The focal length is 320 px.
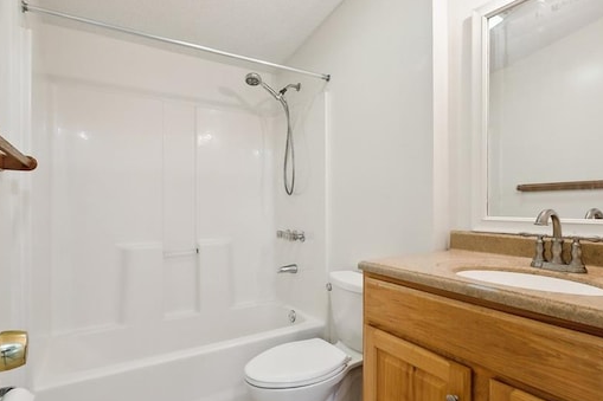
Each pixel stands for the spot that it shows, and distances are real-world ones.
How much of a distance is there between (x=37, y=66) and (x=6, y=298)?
48.9 inches

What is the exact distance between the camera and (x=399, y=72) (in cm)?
154

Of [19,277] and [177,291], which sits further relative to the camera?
[177,291]

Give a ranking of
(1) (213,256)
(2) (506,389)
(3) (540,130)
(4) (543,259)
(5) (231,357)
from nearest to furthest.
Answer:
(2) (506,389)
(4) (543,259)
(3) (540,130)
(5) (231,357)
(1) (213,256)

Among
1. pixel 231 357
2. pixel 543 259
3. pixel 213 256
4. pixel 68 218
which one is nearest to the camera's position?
pixel 543 259

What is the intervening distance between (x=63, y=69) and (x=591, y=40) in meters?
2.69

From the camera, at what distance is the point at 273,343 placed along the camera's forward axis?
1777 millimetres

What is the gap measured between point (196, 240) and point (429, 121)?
1.82 meters

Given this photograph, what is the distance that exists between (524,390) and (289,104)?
2.25 meters

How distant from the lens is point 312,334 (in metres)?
1.89

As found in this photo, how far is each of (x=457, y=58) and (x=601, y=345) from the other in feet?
4.04

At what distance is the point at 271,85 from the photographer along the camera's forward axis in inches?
107

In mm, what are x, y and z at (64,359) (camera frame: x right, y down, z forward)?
(-1366, 921, 1881)

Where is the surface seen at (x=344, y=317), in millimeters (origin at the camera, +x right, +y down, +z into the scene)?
(218, 594, 1592)

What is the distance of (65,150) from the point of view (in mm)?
2094

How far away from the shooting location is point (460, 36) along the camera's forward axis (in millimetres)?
1384

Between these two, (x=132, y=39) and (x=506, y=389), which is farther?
(x=132, y=39)

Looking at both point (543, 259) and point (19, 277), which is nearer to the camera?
point (543, 259)

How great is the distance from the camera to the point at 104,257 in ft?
7.08

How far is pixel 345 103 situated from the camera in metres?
1.90

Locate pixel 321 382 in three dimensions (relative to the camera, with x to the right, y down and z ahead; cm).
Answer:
(9, 76, 131)

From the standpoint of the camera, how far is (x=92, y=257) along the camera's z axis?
83.8 inches

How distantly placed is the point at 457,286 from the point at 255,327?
2057 mm
